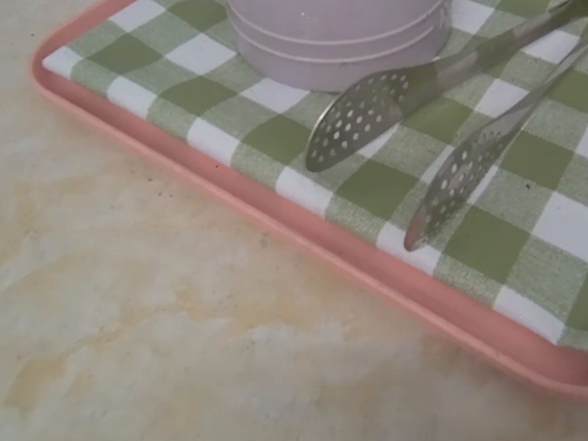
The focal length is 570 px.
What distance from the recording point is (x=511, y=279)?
17.9 centimetres

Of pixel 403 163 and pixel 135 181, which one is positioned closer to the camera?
pixel 403 163

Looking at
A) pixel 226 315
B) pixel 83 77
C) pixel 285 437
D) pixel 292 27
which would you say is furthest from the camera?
pixel 83 77

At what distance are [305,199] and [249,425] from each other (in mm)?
74

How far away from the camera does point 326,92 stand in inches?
9.58

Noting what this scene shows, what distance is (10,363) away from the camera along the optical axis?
0.706 feet

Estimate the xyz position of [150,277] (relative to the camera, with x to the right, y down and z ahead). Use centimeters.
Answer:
(-4.9, 1.9, 22.4)

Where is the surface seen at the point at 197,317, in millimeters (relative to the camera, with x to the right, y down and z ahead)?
(-31, 31, 211)

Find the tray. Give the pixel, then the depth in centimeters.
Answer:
(221, 183), 23.8 centimeters

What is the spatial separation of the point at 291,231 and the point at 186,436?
0.07 m

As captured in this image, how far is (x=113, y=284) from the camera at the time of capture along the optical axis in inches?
8.86

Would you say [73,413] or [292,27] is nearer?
[73,413]

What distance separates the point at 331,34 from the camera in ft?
0.74

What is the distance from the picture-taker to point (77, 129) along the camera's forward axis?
27.4cm

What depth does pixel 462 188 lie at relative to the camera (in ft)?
0.66

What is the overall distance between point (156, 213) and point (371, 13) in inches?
4.45

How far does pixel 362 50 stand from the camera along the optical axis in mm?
227

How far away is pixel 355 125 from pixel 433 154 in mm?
33
